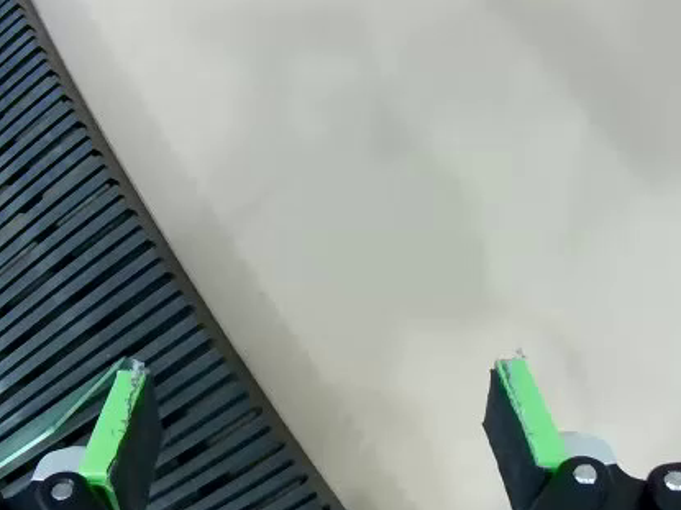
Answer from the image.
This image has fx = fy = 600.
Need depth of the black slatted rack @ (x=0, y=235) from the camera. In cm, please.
~24.1 centimeters
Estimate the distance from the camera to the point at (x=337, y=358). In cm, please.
~24.6 centimeters
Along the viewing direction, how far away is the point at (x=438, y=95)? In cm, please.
~24.9 centimeters
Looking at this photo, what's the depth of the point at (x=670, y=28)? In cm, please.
~24.2 centimeters
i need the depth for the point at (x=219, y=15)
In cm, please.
~25.8 centimeters
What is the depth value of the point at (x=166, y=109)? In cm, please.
~25.8 centimeters
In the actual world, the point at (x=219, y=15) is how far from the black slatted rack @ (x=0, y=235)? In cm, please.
~14.4 centimeters
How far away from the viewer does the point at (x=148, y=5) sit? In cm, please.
~26.2 centimeters
